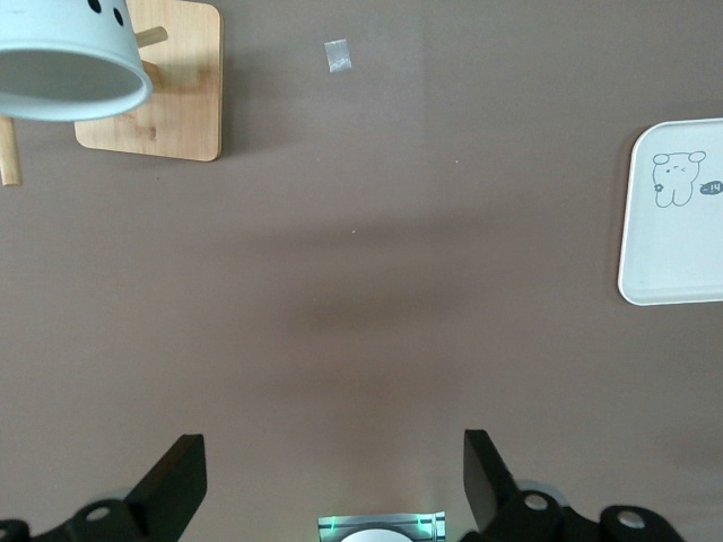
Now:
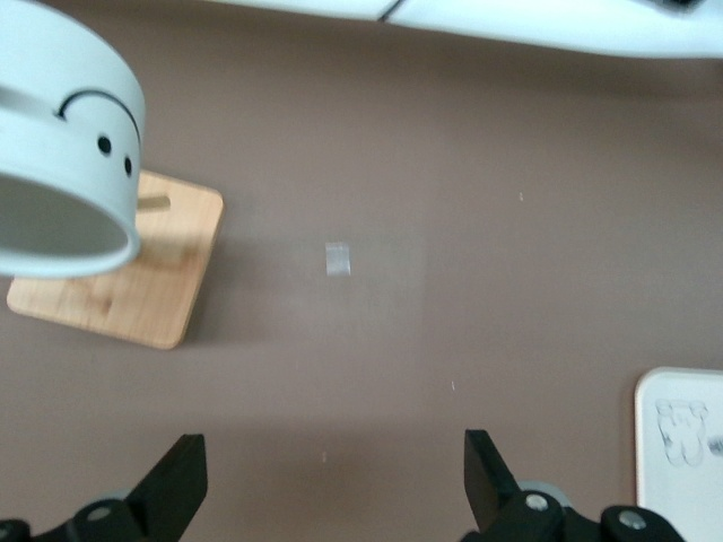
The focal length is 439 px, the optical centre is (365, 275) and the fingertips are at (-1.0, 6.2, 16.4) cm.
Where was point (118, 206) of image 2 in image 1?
[122, 55]
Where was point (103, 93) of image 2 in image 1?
out of view
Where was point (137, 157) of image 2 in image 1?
[123, 6]
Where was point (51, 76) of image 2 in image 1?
out of view
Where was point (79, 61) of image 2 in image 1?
out of view
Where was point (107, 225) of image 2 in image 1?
[121, 71]
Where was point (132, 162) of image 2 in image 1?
[120, 11]
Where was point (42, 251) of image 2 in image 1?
[81, 99]
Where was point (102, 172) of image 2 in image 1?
[100, 29]
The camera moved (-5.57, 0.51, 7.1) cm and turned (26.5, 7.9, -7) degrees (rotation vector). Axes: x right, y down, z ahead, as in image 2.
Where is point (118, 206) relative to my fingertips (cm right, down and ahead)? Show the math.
Match in image 1: (122, 55)
Lens distortion: small, but the parallax is too slight for a reliable depth
Depth by eye ≈ 17.9 cm
Right of the camera ≈ -10.2 cm
Down from the camera ≈ -2.9 cm
From the fingertips = (right, down, depth) − fingertips = (-10.2, -2.9, 17.9) − (-1.0, 6.2, 16.4) = (-9.2, -9.1, 1.5) cm
If I closed now, would that point be between the fingertips? no
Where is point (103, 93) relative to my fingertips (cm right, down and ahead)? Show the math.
Match in image 1: out of view, so can't triangulate
Depth by eye ≈ 18.6 cm
Right of the camera = (x − centre x) × depth ÷ focal length = (103 − 365) × 18.6 ÷ 439 = -11.1 cm
Down from the camera = (y − centre y) × depth ÷ focal length = (93 − 275) × 18.6 ÷ 439 = -7.7 cm
From the fingertips = (right, down, depth) − fingertips = (-11.1, -7.7, 18.6) − (-1.0, 6.2, 16.4) = (-10.1, -13.9, 2.2) cm
If I closed now, would that point be between the fingertips? no
